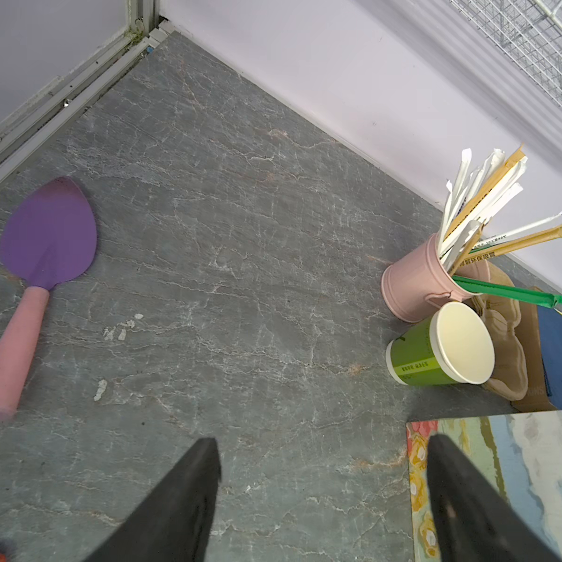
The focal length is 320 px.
Prompt: Is the gripper's horizontal pixel coordinate larger or smaller than the purple trowel's, when x is measured from the right edge of the camera image?
Response: Smaller

Prompt: Zoomed in at the top of this image and scrolling down, which of the purple trowel or the green paper cup comes into view first?
Response: The purple trowel

Prompt: After turning the printed photo 180 degrees, which side of the green paper cup is the purple trowel on, right or left?
Response: Right

Prompt: With y growing downward, would a filter keeping objects whose y is smaller than the y of the purple trowel keep the green paper cup?
Response: No

Prompt: Seen from the wrist camera, should the robot steer its gripper right or left to retreat from the green paper cup?
Response: Left

